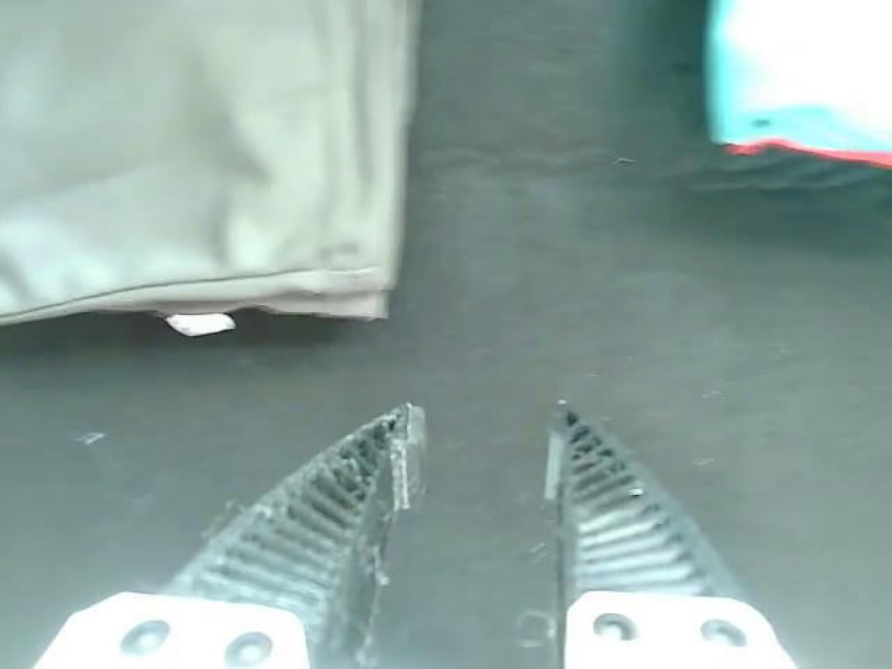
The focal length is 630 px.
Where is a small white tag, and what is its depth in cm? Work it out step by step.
Position in the image: (187, 324)
Endpoints: (172, 326), (235, 323)
Size in the image = sqrt((235 - 172)^2 + (326 - 323)^2) = 63 px
True size ≈ 2.4 cm
Distance = focal length * true size / size in the image = 630 * 2.4 / 63 = 24.0 cm
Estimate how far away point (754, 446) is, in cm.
22.9
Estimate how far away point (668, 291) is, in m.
0.223
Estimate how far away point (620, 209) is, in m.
0.219
